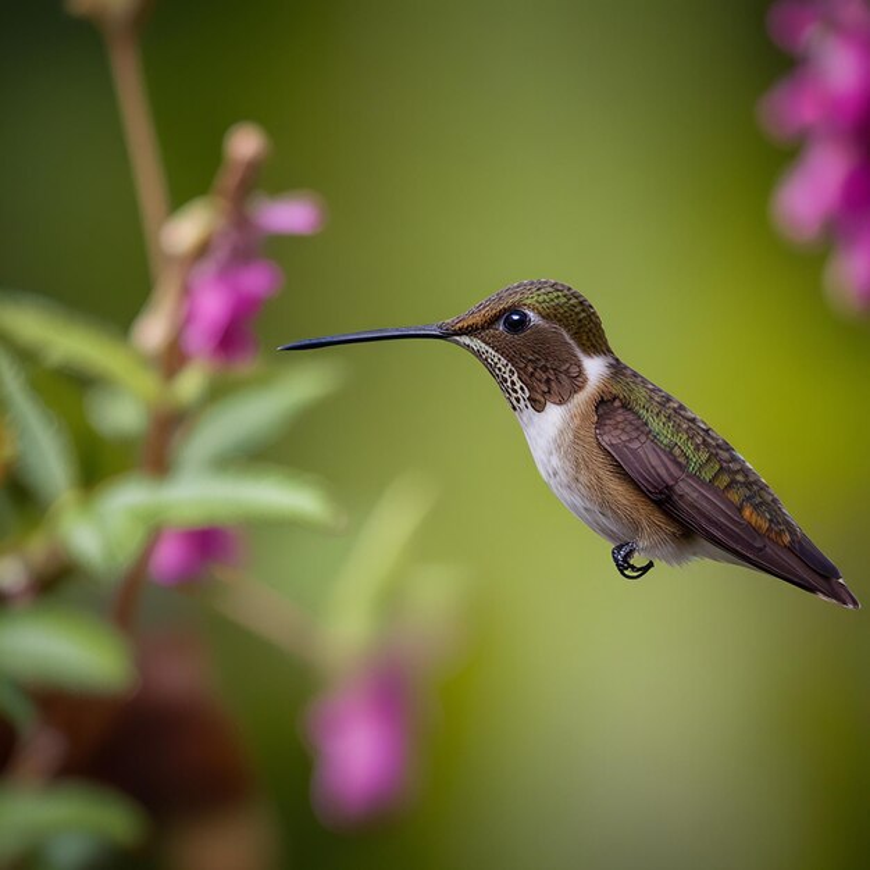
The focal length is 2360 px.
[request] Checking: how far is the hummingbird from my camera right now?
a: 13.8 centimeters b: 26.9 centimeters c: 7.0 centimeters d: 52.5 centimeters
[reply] b
